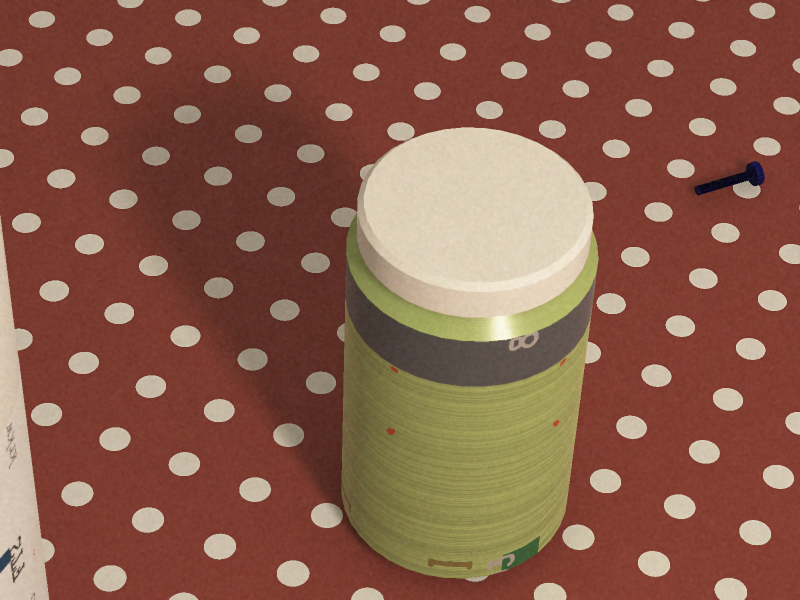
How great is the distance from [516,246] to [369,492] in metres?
0.12

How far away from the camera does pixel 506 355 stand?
0.71m

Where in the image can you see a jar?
[464, 349]

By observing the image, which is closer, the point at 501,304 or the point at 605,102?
the point at 501,304

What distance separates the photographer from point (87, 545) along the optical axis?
0.80 meters

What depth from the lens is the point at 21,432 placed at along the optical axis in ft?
2.12

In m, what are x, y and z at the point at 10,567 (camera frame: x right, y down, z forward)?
(-0.110, 0.075, 0.665)

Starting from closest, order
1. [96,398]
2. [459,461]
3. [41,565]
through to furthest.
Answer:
[41,565], [459,461], [96,398]

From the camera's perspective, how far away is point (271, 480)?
0.82m

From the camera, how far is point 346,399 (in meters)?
0.77

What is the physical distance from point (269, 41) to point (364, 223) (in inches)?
11.52

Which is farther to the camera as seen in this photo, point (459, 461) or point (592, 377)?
point (592, 377)

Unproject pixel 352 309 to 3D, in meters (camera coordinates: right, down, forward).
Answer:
(-0.015, 0.003, 0.731)

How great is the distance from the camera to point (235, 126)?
0.95 meters

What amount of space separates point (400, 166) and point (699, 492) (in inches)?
7.07

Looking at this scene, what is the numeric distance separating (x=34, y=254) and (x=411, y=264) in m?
0.24

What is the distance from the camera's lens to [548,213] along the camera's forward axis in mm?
714

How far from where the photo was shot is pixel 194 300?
0.88m
